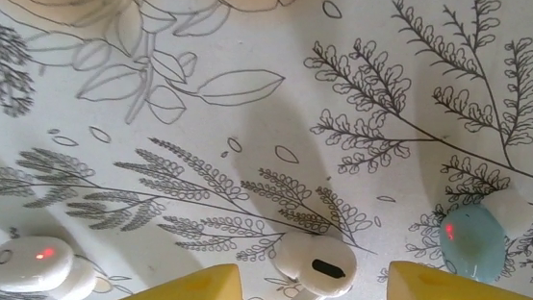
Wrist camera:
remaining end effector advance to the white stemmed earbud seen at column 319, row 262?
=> 6 millimetres
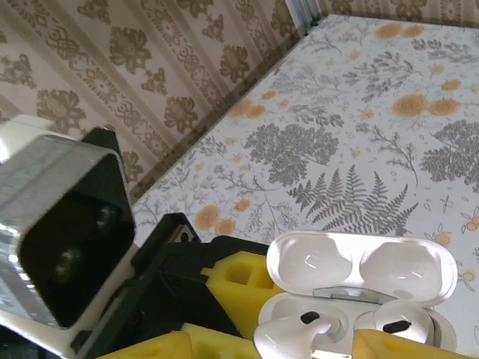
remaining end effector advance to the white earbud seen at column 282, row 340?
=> 5 millimetres
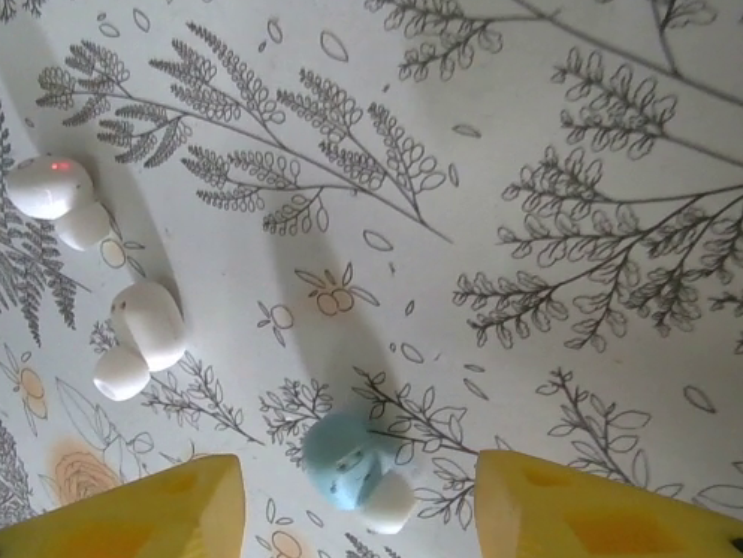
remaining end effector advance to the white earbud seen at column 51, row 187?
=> 61 millimetres
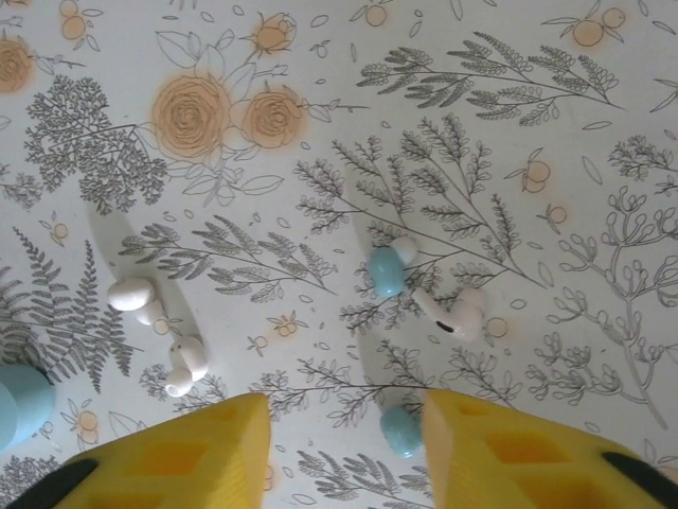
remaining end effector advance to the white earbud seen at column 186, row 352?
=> 85 millimetres
